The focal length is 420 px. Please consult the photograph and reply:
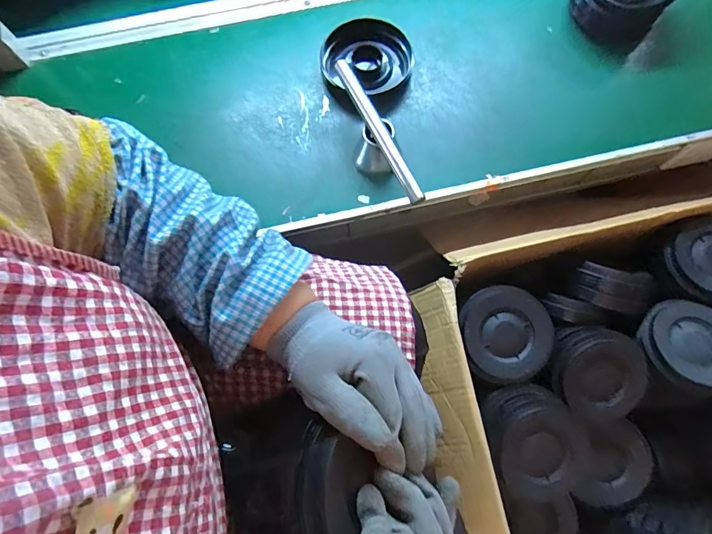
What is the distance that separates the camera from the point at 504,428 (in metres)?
0.500

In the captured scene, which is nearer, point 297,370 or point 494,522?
point 297,370

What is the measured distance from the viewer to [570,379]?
53.4 centimetres

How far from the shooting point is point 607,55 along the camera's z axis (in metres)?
0.608

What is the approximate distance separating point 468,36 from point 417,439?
0.556 m

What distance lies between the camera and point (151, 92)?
579mm

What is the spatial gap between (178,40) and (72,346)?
21.32 inches

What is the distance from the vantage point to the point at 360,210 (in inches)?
20.91

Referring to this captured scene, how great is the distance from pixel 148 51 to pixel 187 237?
44.4 cm

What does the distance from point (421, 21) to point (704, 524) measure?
75.2cm

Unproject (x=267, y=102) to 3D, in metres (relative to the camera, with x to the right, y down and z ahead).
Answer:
(-0.120, -0.222, 0.573)

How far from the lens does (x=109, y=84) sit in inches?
22.75

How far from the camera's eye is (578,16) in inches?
24.48

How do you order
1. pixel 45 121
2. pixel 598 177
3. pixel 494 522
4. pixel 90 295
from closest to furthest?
pixel 90 295, pixel 45 121, pixel 494 522, pixel 598 177

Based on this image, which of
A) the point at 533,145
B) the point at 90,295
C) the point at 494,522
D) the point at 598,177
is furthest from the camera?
the point at 598,177

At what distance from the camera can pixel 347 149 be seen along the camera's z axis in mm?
553

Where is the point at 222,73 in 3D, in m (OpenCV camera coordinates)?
(-0.187, -0.270, 0.590)

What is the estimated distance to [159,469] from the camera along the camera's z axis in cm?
21.5

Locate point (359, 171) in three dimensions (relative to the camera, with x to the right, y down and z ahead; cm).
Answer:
(0.4, -12.3, 54.4)

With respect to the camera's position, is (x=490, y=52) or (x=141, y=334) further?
(x=490, y=52)

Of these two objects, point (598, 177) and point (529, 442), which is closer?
point (529, 442)

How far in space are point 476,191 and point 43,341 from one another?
0.477 metres

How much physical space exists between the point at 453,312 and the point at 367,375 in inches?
10.37
